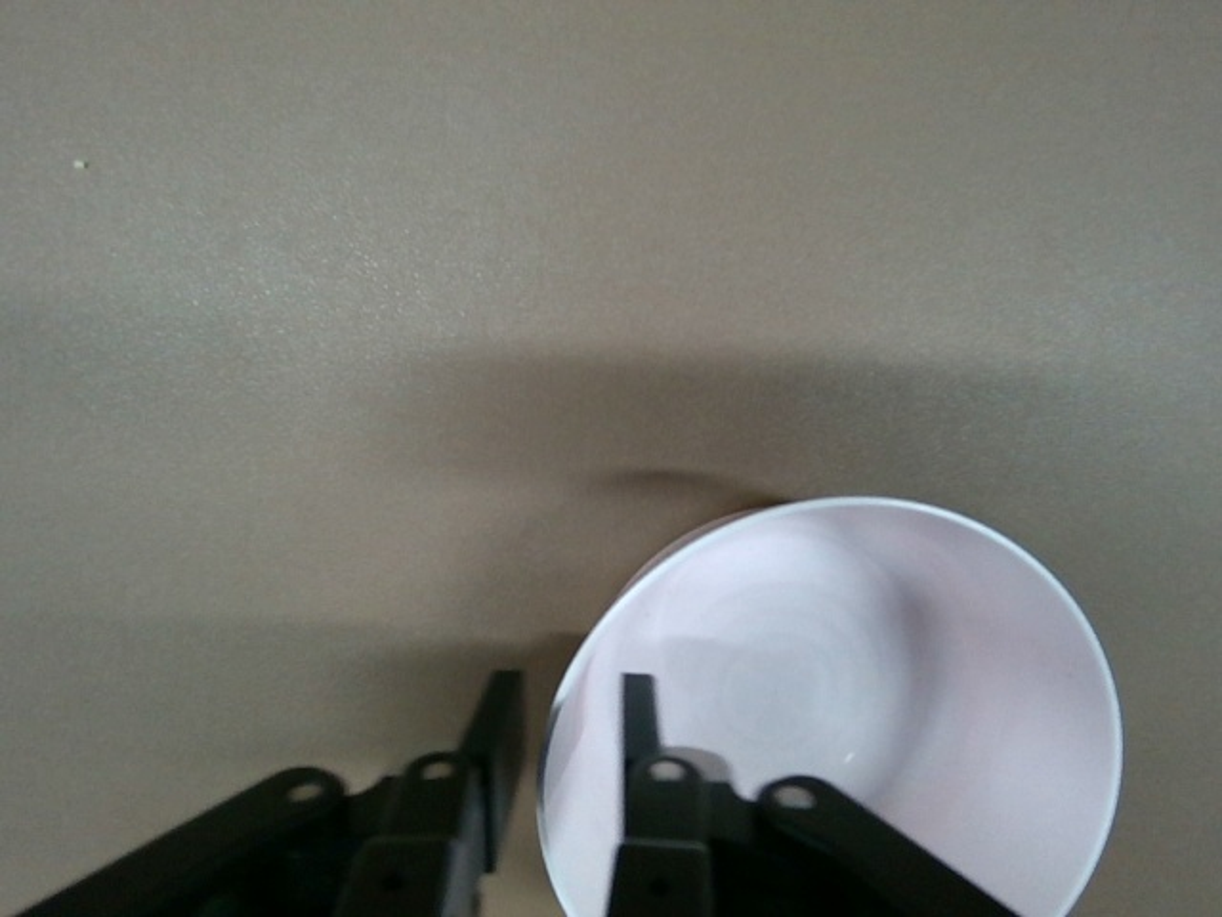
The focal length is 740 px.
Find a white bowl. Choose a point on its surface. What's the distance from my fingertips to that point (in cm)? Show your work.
Where the fingertips would meet: pixel (570, 746), depth ~ 16.4 cm
White bowl: pixel (881, 648), depth ~ 18.5 cm
Forward = object depth - fingertip depth = 18.5 - 16.4 = 2.1 cm
Right of the fingertips ~ 7.7 cm
Down from the fingertips ~ -1.7 cm
Straight-line distance = sqrt(forward**2 + right**2 + down**2) = sqrt(2.1**2 + 7.7**2 + (-1.7)**2) = 8.2 cm
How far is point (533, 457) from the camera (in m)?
0.180
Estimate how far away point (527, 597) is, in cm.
18.4
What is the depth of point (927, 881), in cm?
9.2
